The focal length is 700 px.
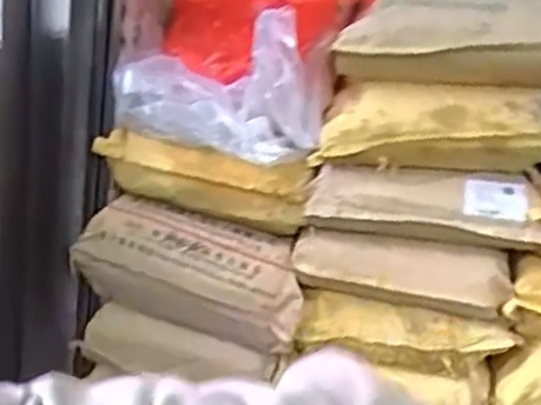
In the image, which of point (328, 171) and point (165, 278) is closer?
point (328, 171)

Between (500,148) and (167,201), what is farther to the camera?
(167,201)

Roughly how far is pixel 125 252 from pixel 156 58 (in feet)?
1.298

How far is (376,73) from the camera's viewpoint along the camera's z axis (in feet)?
3.936

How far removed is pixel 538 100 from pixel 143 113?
69.1 cm

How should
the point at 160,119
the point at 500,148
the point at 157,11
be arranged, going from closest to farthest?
the point at 500,148, the point at 160,119, the point at 157,11

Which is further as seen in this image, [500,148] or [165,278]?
[165,278]

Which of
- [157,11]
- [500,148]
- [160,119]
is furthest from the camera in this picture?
[157,11]

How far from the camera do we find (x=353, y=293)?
4.350 ft

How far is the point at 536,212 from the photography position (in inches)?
49.17

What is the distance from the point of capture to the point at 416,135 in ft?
3.948

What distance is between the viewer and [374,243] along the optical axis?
4.269 feet

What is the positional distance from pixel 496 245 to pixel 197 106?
595 mm

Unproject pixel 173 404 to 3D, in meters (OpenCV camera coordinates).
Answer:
(-0.037, 0.077, 0.263)

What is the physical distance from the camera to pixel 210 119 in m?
1.339

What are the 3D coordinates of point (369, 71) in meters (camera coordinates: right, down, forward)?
(0.170, -0.226, 1.206)

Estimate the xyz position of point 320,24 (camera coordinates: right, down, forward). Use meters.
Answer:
(0.092, -0.334, 1.307)

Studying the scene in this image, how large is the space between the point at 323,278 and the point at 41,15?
0.826 metres

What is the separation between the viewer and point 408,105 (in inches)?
46.45

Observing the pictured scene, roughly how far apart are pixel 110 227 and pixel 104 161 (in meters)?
0.140

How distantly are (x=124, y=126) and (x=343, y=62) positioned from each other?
451 millimetres

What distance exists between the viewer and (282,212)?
130.0 cm

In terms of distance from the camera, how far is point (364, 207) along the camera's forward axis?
1.289 m
